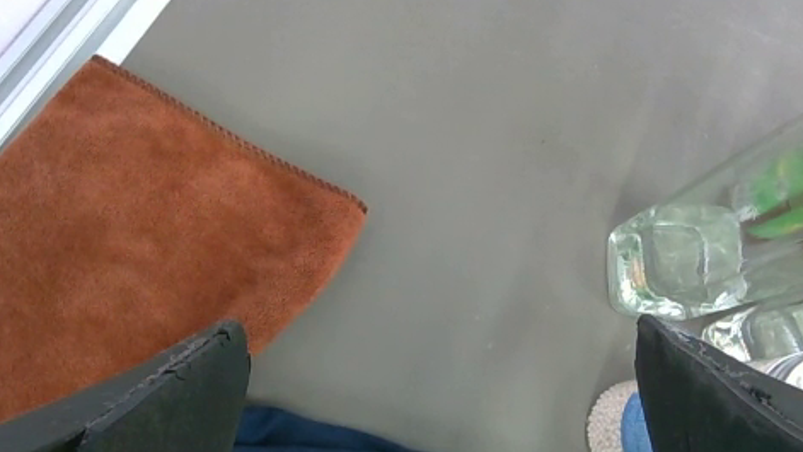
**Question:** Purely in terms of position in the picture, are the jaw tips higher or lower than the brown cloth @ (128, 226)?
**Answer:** lower

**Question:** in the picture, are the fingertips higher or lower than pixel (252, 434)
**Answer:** higher

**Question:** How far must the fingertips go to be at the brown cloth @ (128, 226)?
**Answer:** about 23.3 centimeters

